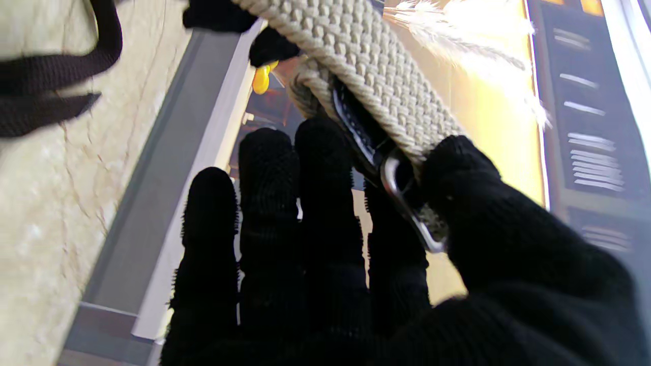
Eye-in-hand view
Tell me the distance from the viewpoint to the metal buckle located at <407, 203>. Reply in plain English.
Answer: Depth: 9.8 centimetres.
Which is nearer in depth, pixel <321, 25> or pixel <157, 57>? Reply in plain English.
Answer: Should be pixel <321, 25>.
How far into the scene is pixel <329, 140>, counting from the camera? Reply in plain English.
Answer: Roughly 9.2 centimetres.
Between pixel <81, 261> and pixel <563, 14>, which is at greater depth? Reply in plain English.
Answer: The more distant is pixel <563, 14>.
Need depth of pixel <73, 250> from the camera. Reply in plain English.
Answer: The camera is 33.5 centimetres from pixel <73, 250>.
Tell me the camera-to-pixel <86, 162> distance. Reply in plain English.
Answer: Roughly 32.5 centimetres from the viewpoint.
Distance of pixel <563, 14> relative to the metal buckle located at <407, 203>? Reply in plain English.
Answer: Roughly 80.7 centimetres.
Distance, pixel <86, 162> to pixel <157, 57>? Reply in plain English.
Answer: Estimated: 19.3 centimetres.
